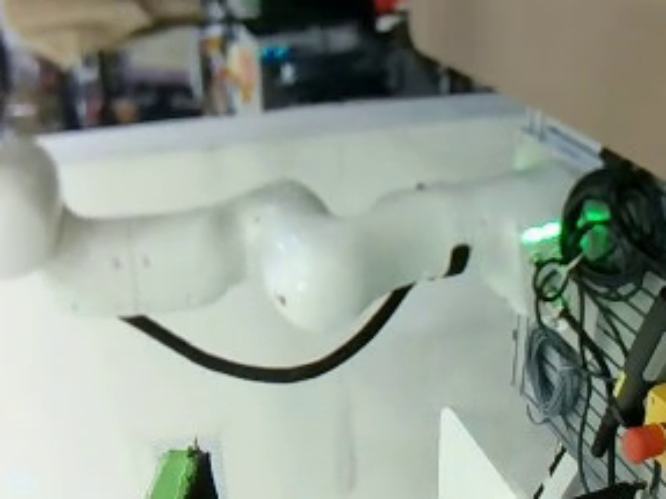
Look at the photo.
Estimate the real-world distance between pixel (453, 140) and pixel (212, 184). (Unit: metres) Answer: 0.47 meters.
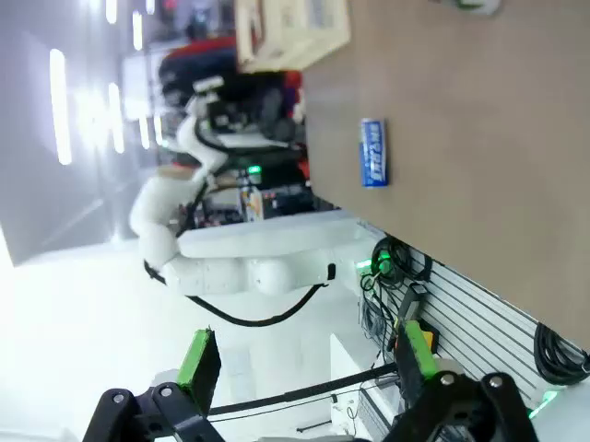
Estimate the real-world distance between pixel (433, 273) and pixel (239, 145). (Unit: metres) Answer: 1.23 meters.
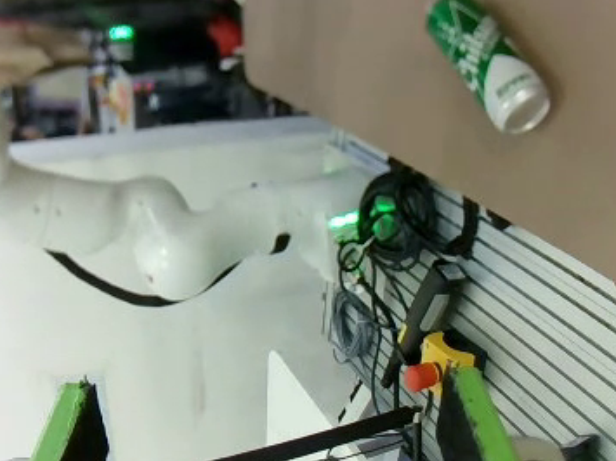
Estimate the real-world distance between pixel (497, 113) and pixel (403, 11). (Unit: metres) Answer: 0.21 meters.
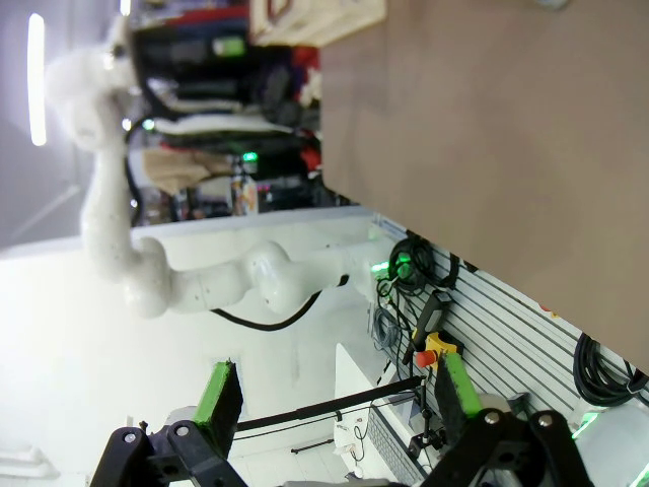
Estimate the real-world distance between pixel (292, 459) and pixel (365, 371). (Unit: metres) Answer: 1.22 meters.
